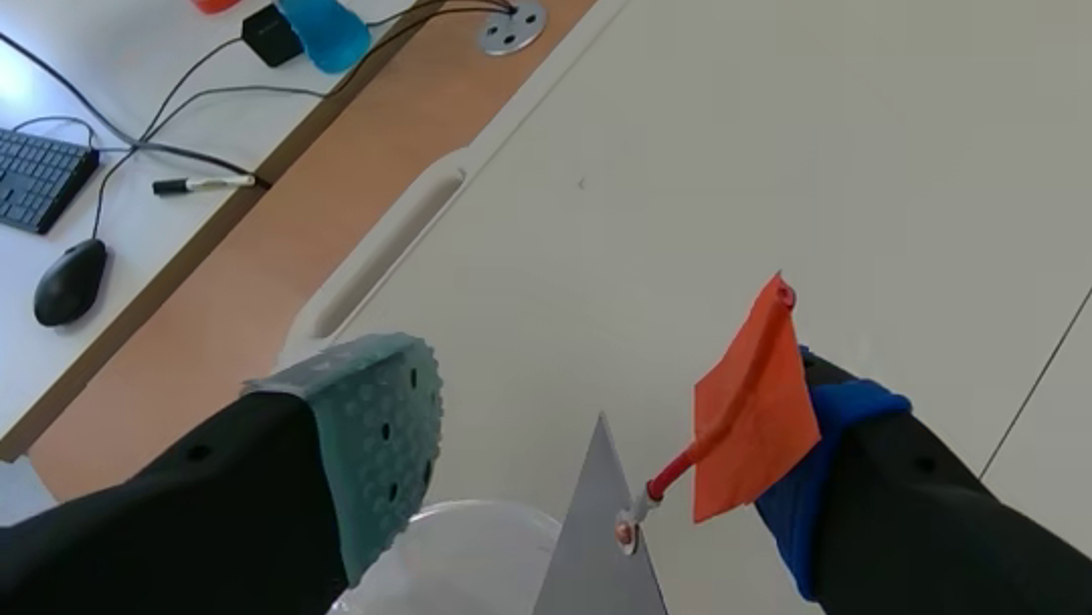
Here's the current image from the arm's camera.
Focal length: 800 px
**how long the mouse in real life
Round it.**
4 in.

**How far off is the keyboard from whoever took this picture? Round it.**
35 in.

